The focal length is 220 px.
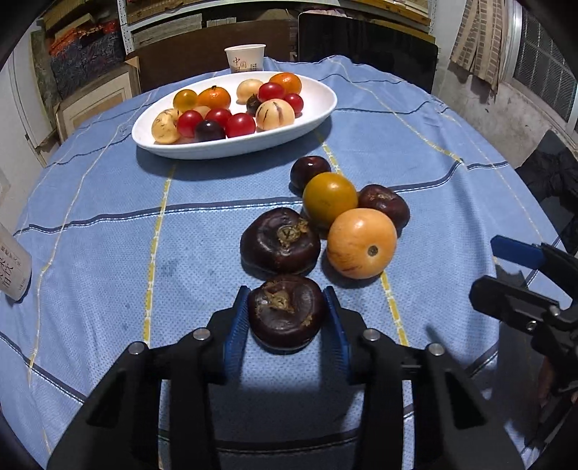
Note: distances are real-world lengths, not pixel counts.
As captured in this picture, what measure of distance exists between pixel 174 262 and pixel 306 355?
0.346 ft

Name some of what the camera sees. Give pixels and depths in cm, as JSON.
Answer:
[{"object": "smooth pale orange fruit", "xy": [361, 242], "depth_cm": 11.4}, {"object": "blue tablecloth", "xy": [108, 253], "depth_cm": 14.2}]

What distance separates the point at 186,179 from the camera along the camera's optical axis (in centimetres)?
18.6

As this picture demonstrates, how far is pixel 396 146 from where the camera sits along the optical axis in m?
0.228

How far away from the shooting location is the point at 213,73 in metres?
0.404

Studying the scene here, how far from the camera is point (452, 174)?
187mm

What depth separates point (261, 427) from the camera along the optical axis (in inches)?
3.37

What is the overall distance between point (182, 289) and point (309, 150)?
0.172 meters

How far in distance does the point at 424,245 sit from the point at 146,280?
0.209 meters

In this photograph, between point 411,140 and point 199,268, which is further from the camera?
point 411,140

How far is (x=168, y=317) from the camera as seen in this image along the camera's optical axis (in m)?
0.119

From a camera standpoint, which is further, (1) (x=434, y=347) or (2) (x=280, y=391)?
(2) (x=280, y=391)

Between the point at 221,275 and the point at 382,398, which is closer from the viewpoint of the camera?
the point at 382,398

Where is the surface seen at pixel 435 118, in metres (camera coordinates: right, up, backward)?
(0.232, 0.187, -0.249)

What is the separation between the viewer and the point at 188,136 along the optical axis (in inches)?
7.82

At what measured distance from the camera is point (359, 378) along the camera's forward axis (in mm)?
63

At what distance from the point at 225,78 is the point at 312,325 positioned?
385 mm

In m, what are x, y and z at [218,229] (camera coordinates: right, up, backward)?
(-0.049, 0.007, -0.156)
